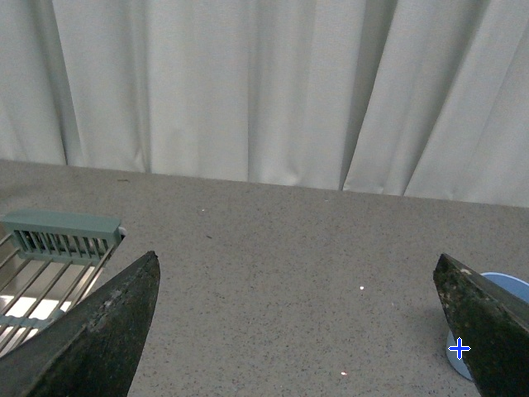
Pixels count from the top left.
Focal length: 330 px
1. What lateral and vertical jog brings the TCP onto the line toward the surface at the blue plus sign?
Correction is 1.7 inches right and 0.5 inches down.
